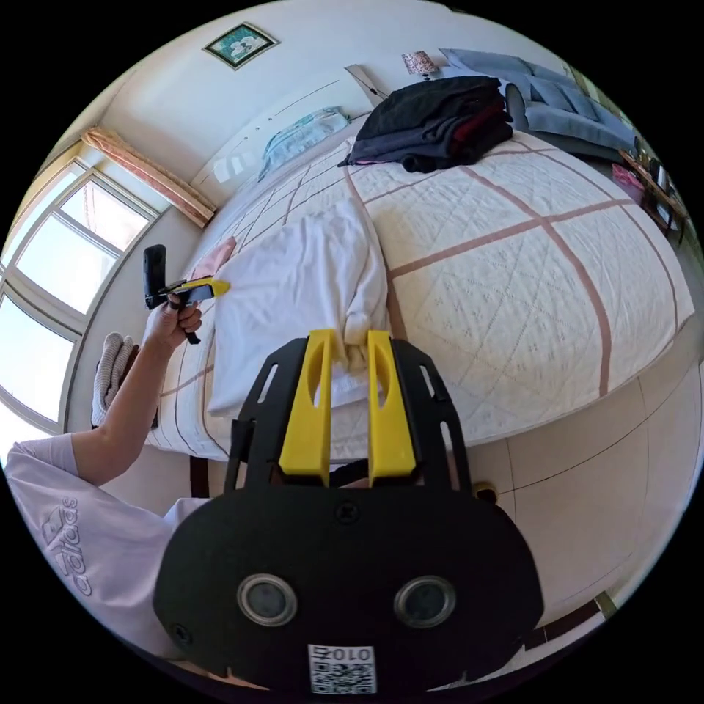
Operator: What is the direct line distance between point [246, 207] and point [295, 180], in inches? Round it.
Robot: ~18 in.
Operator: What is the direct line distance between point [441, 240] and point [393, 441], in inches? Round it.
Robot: ~9 in.
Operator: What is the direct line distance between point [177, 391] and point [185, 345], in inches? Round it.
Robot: ~6 in.
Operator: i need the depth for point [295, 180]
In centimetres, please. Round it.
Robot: ~65 cm.
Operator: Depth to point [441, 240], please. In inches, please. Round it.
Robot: ~8 in.
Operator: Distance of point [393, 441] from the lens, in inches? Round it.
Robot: ~3 in.
